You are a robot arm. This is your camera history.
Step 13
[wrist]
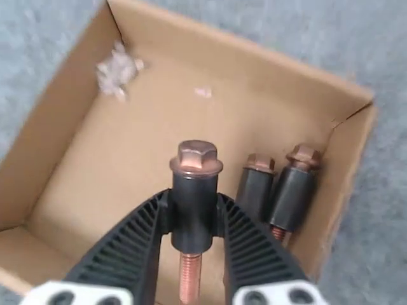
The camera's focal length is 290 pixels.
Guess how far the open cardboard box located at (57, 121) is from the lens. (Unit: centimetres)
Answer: Approximately 20.4 cm.
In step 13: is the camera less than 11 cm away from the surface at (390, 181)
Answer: No.
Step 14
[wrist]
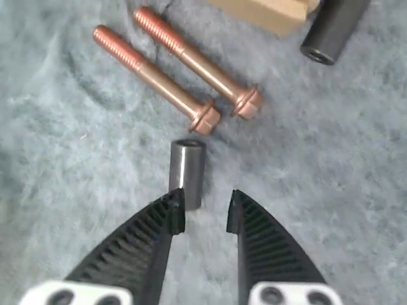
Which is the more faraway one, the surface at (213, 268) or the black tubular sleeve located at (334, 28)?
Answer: The surface at (213, 268).
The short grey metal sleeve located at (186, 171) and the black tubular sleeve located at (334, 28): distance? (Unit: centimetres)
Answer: Approximately 9.6 cm.
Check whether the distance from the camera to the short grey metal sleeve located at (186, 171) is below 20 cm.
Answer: Yes.
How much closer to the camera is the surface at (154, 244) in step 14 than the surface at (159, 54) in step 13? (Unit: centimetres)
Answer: 12.7 cm.
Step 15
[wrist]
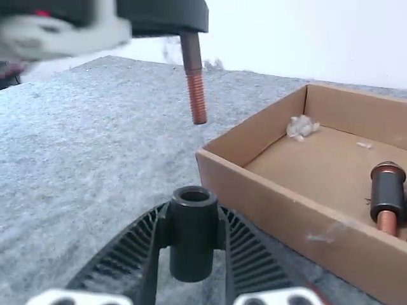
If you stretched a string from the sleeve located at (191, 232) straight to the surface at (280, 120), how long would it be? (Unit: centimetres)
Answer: Approximately 18.8 cm.
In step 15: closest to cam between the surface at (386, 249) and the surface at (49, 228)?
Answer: The surface at (386, 249).
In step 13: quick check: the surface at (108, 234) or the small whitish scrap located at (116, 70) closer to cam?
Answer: The surface at (108, 234).
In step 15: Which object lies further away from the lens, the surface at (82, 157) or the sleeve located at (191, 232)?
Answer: The surface at (82, 157).
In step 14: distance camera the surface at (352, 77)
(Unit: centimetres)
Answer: Approximately 14.3 cm.
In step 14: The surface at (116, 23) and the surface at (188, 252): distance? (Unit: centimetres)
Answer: Approximately 13.2 cm.
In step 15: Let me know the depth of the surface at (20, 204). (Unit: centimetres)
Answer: Approximately 24.9 cm.
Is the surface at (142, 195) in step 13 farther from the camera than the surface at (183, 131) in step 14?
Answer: Yes.
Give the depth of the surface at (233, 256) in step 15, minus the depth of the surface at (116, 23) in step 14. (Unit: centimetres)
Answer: -5.4 cm.
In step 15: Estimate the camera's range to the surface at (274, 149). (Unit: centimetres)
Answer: Approximately 27.4 cm.
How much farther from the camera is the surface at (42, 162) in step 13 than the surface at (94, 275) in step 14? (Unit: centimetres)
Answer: 12.3 cm.
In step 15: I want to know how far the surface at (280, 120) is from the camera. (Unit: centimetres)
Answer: Approximately 27.5 cm.
